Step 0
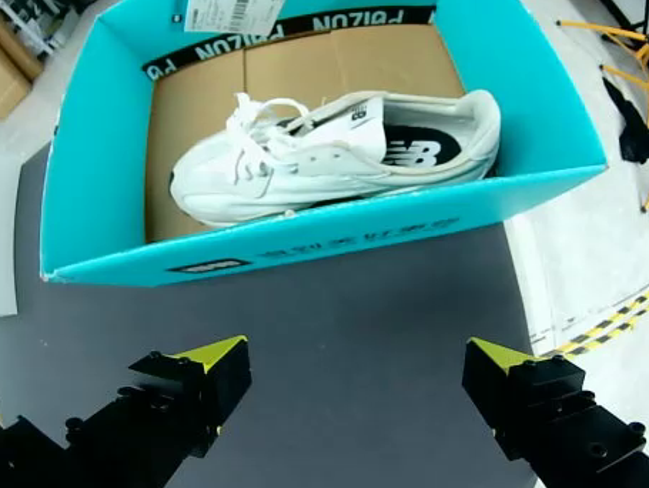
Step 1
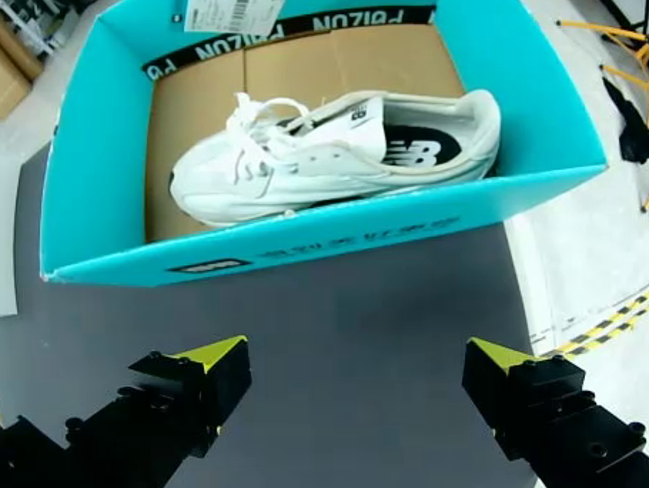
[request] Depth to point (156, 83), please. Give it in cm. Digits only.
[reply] 33.0
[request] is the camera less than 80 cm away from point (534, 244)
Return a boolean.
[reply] false
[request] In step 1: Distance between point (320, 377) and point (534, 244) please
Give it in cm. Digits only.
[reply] 110.6
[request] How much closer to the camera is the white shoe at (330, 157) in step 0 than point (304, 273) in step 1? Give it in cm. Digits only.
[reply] 11.0
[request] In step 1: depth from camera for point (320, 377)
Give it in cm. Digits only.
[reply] 27.4
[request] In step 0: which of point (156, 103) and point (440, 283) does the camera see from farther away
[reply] point (156, 103)
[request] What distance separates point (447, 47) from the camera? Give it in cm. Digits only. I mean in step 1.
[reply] 29.4
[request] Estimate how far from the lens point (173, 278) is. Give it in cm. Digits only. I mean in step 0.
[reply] 26.6
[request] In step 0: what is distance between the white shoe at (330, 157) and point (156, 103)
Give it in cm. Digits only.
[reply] 30.4
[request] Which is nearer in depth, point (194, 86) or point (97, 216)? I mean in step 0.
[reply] point (97, 216)
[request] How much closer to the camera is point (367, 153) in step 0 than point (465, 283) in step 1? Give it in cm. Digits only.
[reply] 9.1
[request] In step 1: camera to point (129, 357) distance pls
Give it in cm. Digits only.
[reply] 29.6
